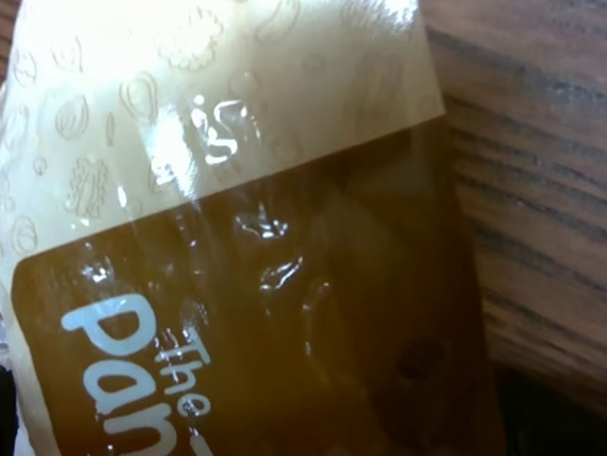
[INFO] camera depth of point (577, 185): 0.093m.
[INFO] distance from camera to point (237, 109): 0.083m.
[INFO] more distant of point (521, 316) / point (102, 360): Point (521, 316).
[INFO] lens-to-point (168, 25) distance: 0.085m.
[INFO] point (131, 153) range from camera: 0.080m.
